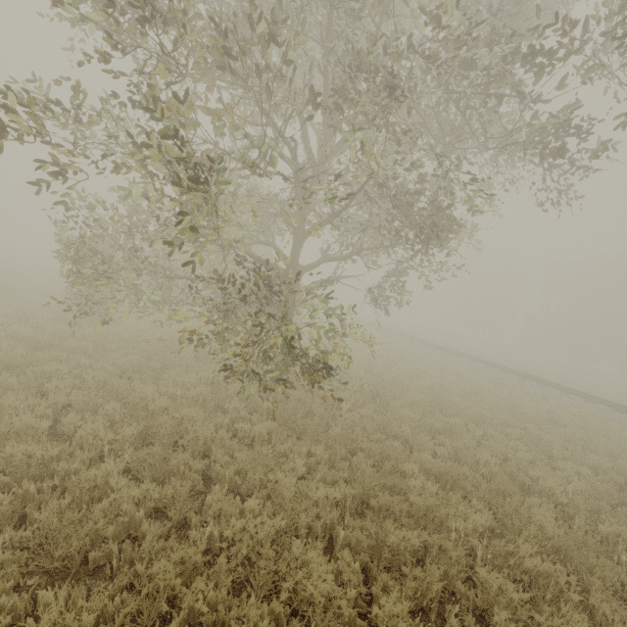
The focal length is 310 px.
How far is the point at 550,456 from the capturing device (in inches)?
395

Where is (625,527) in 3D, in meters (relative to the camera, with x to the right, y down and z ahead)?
(5.88, 4.03, 5.91)

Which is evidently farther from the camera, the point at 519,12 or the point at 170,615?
the point at 519,12

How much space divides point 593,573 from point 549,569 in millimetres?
1259

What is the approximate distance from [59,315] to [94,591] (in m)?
13.1

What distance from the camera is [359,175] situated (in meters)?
4.74

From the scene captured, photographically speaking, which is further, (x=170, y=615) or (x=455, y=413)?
(x=455, y=413)

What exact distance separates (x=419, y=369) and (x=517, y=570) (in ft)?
44.6

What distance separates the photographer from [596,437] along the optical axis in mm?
12430

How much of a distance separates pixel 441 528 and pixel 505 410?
11.0 m

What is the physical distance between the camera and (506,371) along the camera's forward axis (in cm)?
2239

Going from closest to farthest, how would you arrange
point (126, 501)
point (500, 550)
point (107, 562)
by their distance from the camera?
point (107, 562)
point (126, 501)
point (500, 550)

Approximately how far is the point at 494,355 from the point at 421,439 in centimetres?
3318

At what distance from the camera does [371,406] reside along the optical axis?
34.0 ft

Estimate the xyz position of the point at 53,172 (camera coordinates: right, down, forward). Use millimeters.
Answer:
(-3902, -2109, 4703)

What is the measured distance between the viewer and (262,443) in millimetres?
7312

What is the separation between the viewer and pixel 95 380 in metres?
7.78

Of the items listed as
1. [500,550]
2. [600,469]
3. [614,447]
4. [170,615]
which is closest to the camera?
[170,615]

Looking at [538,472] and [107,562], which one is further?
[538,472]

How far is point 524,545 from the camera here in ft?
16.2

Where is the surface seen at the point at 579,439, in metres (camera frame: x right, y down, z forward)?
(10.33, 4.89, 12.18)

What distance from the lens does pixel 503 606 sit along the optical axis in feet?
13.2
